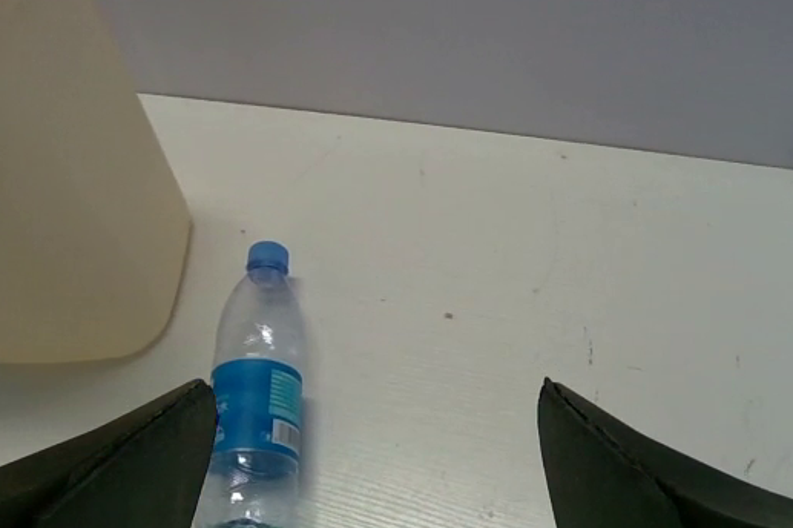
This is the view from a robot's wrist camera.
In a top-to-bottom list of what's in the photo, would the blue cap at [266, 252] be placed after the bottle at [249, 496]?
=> no
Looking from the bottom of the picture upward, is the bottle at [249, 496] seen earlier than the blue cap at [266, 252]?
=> yes
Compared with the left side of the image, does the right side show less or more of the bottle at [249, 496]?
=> less
